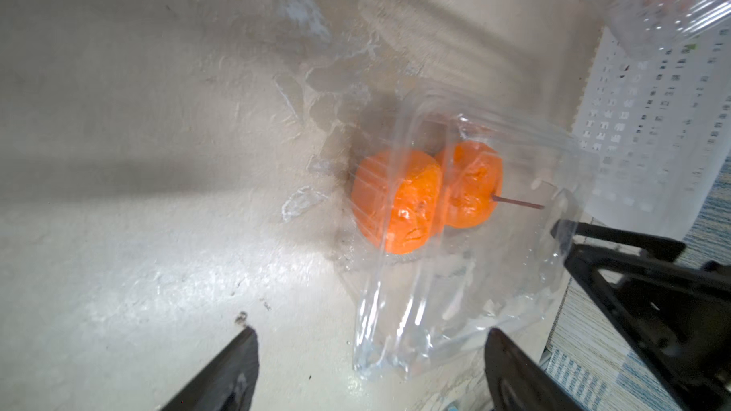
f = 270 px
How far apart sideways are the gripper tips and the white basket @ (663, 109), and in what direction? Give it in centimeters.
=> Probably 25.0 cm right.
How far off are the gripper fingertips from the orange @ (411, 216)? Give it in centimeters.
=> Around 6.3 cm to the orange @ (411, 216).
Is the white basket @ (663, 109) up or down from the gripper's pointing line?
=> Move the gripper up.
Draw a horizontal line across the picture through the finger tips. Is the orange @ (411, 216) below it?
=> No.
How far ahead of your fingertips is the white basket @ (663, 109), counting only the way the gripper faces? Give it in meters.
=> Approx. 0.173 m.
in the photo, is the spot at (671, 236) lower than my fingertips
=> No.
